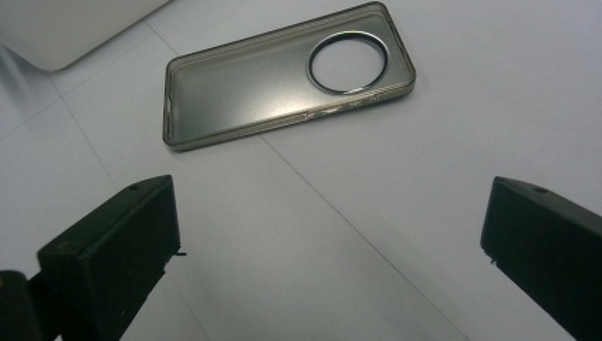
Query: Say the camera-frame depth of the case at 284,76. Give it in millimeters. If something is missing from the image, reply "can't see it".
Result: 218 mm or so.
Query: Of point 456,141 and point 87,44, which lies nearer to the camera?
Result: Pretty sure it's point 456,141.
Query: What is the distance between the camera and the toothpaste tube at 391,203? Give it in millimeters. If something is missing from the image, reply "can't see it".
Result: can't see it
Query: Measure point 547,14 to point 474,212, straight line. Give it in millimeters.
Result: 153 mm or so.
